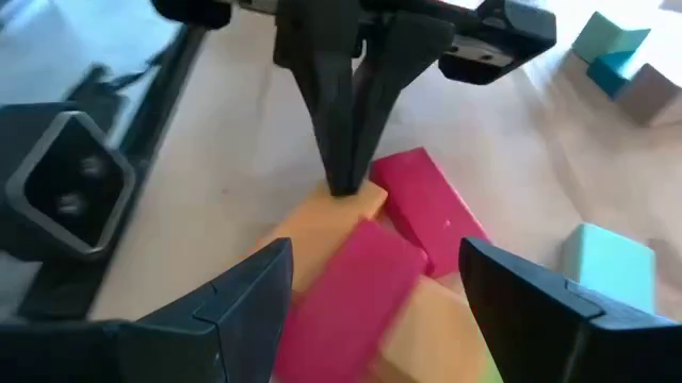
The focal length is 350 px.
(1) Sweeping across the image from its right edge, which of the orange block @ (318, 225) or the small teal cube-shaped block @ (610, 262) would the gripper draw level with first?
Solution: the small teal cube-shaped block
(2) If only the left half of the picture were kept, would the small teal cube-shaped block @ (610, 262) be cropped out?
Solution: yes
